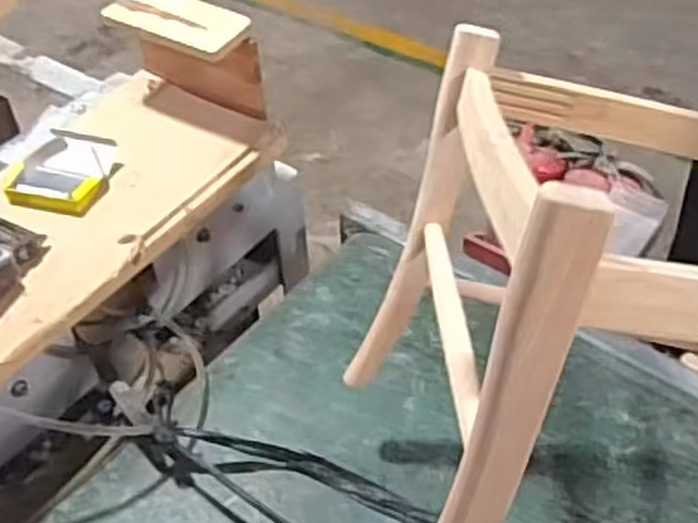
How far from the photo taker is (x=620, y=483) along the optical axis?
108.9 cm

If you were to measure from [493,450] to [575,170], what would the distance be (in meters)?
1.318

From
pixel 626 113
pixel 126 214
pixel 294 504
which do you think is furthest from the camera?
pixel 126 214

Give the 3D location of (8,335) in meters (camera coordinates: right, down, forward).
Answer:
(-0.440, 0.095, 1.096)

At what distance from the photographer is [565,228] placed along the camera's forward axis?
0.494 m

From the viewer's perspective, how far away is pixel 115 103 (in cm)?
142.8

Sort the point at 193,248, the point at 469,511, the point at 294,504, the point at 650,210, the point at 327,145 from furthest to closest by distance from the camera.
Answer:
the point at 327,145, the point at 650,210, the point at 193,248, the point at 294,504, the point at 469,511

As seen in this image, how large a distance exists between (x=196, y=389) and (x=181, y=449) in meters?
0.110

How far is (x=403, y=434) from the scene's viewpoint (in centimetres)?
113.9

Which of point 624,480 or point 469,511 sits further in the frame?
point 624,480

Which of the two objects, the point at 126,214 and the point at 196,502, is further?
the point at 126,214

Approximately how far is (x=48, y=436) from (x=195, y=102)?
0.583m

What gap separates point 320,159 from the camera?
2788 mm

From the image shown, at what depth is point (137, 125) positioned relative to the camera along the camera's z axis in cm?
136.1

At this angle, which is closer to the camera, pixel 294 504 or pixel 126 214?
pixel 294 504

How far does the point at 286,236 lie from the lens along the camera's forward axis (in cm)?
160.1

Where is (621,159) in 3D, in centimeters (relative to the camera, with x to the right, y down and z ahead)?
(55.5, -20.9, 174.3)

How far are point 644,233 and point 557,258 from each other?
1399 mm

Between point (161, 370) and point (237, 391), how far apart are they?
16.0 centimetres

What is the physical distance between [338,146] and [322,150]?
0.056m

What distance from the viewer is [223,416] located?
1191mm

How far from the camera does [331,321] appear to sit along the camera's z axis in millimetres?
1293

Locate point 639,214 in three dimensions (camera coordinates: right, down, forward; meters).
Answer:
(0.610, -0.099, 1.802)
